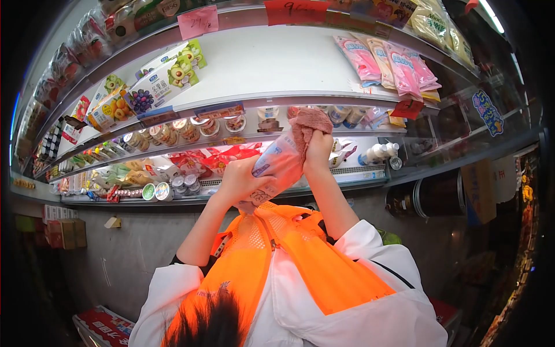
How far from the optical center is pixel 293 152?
0.333 meters

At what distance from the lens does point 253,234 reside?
0.366 m

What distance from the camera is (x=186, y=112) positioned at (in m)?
0.488

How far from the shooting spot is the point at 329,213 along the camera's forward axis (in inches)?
13.76

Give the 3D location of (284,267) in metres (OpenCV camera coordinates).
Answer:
(0.006, 0.144, 0.244)

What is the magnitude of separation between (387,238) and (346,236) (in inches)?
39.89

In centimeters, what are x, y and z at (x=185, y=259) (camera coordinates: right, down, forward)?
(-19.1, 17.7, 29.3)

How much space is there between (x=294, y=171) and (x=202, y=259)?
26.6cm

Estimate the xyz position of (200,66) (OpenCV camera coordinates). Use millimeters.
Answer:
(-279, -376, 498)

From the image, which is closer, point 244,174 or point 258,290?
point 258,290

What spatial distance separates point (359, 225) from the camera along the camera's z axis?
335mm

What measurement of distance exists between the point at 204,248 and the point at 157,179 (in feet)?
2.721

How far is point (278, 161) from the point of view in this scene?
0.340 m

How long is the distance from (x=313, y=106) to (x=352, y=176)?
23.81 inches

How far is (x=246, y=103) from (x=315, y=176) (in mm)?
354

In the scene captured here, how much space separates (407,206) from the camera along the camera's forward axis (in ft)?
3.662

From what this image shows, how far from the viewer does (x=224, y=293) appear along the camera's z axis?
0.594 ft

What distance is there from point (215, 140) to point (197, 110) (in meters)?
0.279

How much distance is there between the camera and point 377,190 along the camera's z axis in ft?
4.596
